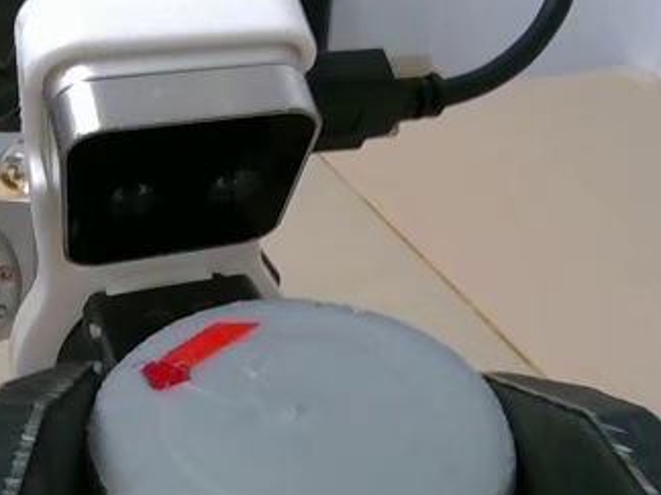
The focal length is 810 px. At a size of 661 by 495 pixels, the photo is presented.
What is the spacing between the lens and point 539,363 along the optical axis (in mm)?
450

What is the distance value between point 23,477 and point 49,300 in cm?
9.3

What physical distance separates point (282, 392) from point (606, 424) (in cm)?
3.4

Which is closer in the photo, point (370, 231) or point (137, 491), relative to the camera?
point (137, 491)

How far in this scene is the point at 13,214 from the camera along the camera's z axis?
8.25 inches

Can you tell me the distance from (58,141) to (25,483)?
6.4cm

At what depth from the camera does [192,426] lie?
0.086 m

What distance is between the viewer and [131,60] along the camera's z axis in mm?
121

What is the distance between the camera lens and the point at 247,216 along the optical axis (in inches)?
5.89

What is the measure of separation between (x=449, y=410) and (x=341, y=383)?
0.042 ft

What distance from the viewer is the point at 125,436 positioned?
3.35 inches

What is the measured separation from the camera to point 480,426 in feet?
0.298

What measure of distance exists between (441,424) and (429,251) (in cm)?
45.3

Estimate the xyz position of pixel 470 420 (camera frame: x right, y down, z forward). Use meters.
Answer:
(0.015, 0.019, 0.092)

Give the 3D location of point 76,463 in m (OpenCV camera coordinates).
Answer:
(-0.028, 0.024, 0.085)

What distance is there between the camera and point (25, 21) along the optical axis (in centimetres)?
12.3

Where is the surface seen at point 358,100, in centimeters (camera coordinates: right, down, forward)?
(0.5, -2.6, 15.2)

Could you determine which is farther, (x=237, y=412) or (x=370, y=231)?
(x=370, y=231)

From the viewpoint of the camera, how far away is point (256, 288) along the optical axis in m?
0.171

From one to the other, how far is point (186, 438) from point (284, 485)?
1.2 centimetres
